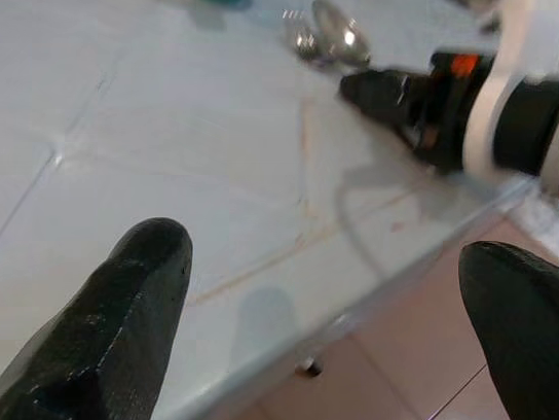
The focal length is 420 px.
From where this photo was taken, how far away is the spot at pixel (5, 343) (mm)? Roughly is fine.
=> 127
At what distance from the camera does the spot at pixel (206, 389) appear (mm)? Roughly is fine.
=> 133
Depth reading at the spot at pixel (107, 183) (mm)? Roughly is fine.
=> 180
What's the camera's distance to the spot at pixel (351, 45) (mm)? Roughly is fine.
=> 312
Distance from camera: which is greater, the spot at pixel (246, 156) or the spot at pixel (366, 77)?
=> spot at pixel (366, 77)
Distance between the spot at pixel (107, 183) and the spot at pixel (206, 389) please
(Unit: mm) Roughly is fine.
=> 97
